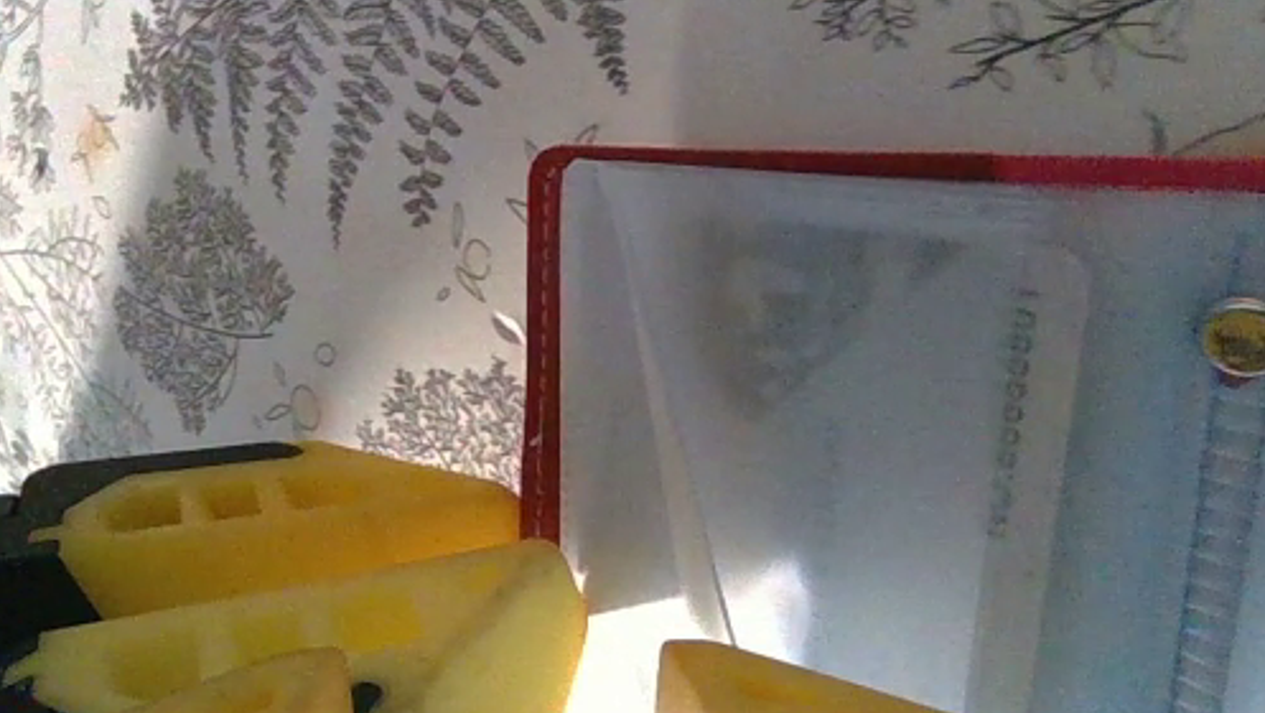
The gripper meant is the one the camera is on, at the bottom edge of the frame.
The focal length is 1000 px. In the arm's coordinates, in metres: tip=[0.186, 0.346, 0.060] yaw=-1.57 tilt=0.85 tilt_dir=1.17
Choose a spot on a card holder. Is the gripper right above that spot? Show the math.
Card holder: pixel (902, 434)
Where the gripper would land: (752, 568)
Gap right in the picture: about 0.018 m
Gap up in the picture: about 0.020 m
Picture right, in the arm's axes = (cos(yaw), sin(yaw)) = (cos(-1.57), sin(-1.57)) = (0.001, -1.000)
Picture up, in the arm's axes = (-sin(yaw), cos(yaw)) = (1.000, 0.001)
Move = gap right * picture right + gap up * picture up = 0.018 * (0.001, -1.000) + 0.020 * (1.000, 0.001) = (0.020, -0.018) m
Goal = tip + move = (0.186, 0.346) + (0.020, -0.018) = (0.206, 0.328) m
Distance to move = sqrt(0.020^2 + (-0.018)^2) = 0.027 m
Lined up (within 0.02 m)? 0.027 >= 0.02, so no
